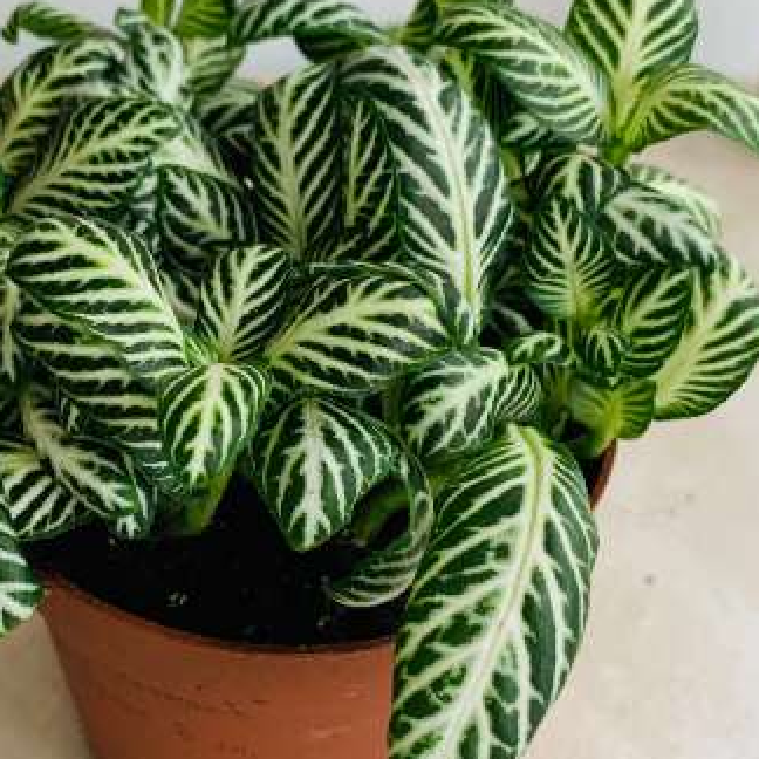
Now find how far the spot at column 397, row 130 is from the green leaf with white veins seen at column 488, row 628. Answer in millimeters. 103 millimeters
depth of the spot at column 397, row 130
Answer in millimeters. 379 millimeters
what depth is the pot rim at
Answer in millimeters. 391 millimeters
What's the distance from my viewpoint to the green leaf with white veins seen at column 488, row 628? Answer in millimeters. 341 millimeters
What is the Euclidean distance between the spot at column 593, row 434 and the pot rim seen at column 237, row 645? Answer in millimeters. 97 millimeters
Estimate the distance between the camera and the spot at column 59, row 261. Answer in millimeters. 348 millimeters
